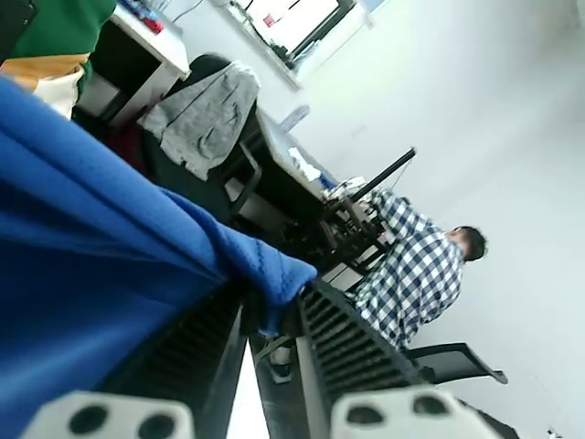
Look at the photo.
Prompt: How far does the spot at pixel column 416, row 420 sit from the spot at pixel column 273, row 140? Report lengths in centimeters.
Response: Roughly 199.2 centimeters.

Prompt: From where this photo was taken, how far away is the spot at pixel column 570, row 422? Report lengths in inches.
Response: Roughly 74.7 inches.

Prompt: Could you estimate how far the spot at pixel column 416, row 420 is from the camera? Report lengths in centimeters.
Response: Roughly 7.1 centimeters.

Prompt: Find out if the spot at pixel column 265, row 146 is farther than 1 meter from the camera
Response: Yes.

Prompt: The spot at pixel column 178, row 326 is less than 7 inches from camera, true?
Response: Yes.

